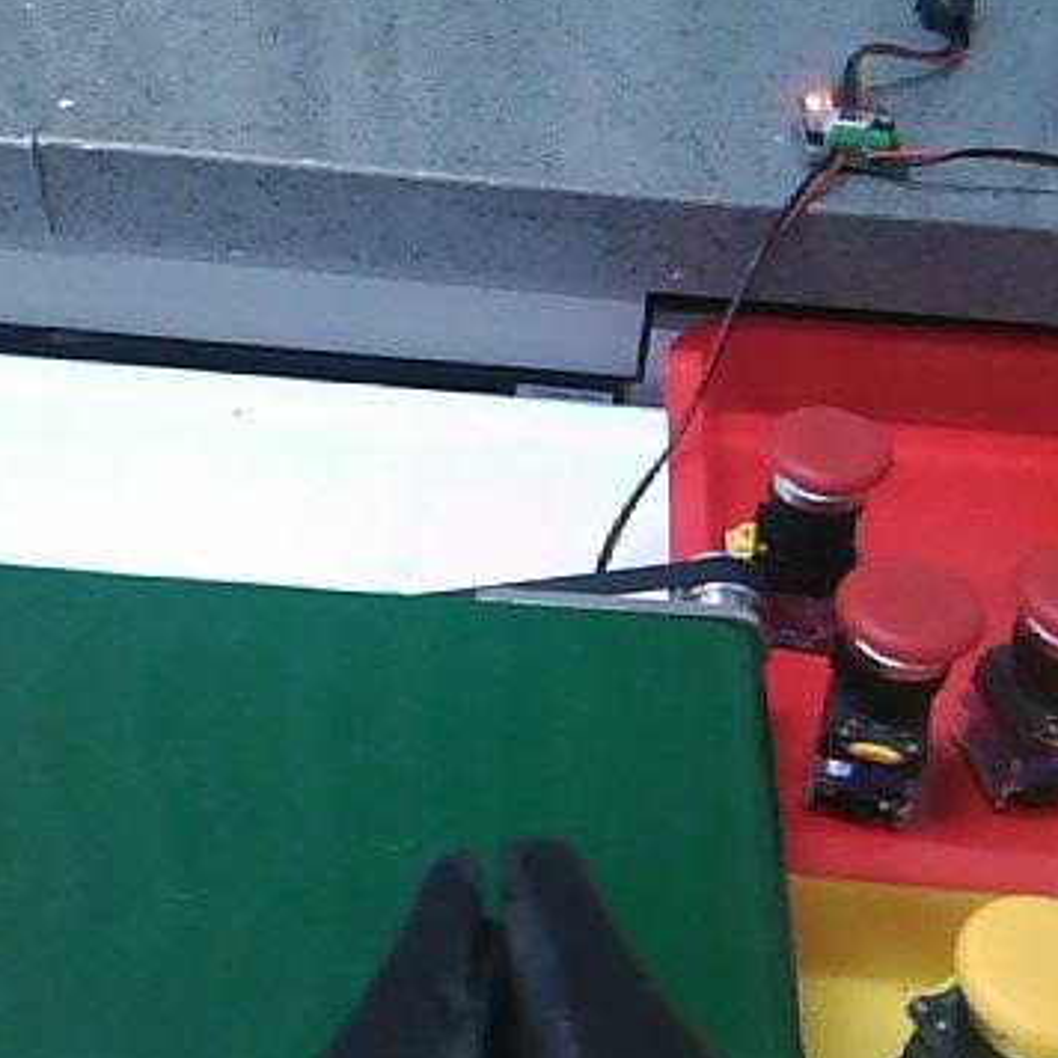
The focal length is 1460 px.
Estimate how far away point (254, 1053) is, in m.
0.296
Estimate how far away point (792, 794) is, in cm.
42.9
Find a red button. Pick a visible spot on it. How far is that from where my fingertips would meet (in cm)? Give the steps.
Where the fingertips would meet: at (521, 965), depth ≈ 11.7 cm
Red button: at (904, 610), depth ≈ 38.2 cm
Ahead = object depth − fingertip depth = 38.2 − 11.7 = 26.5 cm
Right of the fingertips ≈ 10.7 cm
Down from the fingertips ≈ -2.0 cm
Distance = √(ahead² + right² + down²) = √(26.5² + 10.7² + (-2.0)²) = 28.6 cm
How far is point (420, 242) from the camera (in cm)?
52.3
